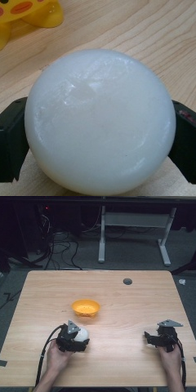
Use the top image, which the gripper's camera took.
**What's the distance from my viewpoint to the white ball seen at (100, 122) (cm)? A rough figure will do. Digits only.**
7

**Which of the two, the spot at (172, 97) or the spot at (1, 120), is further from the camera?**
spot at (172, 97)

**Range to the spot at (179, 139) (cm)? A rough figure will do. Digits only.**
8

